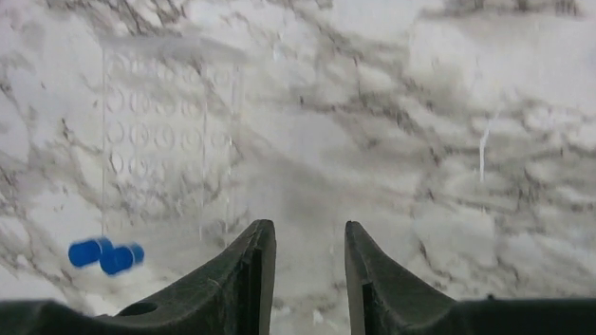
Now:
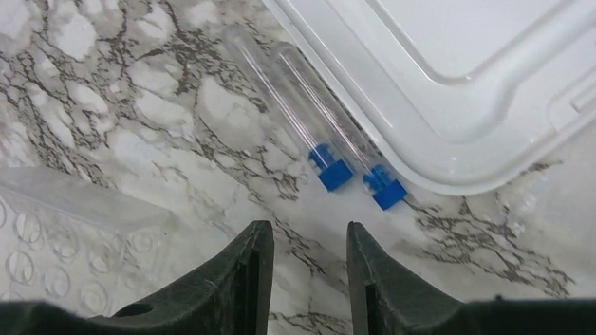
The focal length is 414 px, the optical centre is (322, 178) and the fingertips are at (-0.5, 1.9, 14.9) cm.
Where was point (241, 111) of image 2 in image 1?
out of view
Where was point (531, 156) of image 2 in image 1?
out of view
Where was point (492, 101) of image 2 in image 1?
out of view
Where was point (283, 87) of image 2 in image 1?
out of view
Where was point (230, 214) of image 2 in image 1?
[283, 36]
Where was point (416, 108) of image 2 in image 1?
out of view
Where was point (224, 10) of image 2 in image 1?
out of view
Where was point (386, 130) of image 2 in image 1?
out of view
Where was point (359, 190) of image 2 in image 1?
out of view
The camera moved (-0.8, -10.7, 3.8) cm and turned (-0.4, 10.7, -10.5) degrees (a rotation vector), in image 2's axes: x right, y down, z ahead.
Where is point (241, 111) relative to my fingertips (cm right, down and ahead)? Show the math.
Same point in image 1: out of view, so can't triangulate
Depth ≈ 18.8 cm
Right of the camera = (x - centre x) × depth / focal length = (241 - 322) × 18.8 / 414 = -3.7 cm
Down from the camera = (y - centre y) × depth / focal length = (111 - 178) × 18.8 / 414 = -3.0 cm
Offset = (right, down, depth) - fingertips = (-3.7, -3.0, 18.8) - (-0.5, 1.9, 14.9) = (-3.2, -4.9, 3.9) cm
Between the fingers? no
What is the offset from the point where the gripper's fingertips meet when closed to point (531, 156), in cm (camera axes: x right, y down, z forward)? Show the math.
Same point in image 1: out of view, so can't triangulate
Depth ≈ 15.4 cm
Right of the camera = (x - centre x) × depth / focal length = (531 - 322) × 15.4 / 414 = 7.8 cm
Down from the camera = (y - centre y) × depth / focal length = (156 - 178) × 15.4 / 414 = -0.8 cm
Offset = (right, down, depth) - fingertips = (7.8, -0.8, 15.4) - (-0.5, 1.9, 14.9) = (8.3, -2.7, 0.5) cm
Between the fingers? no
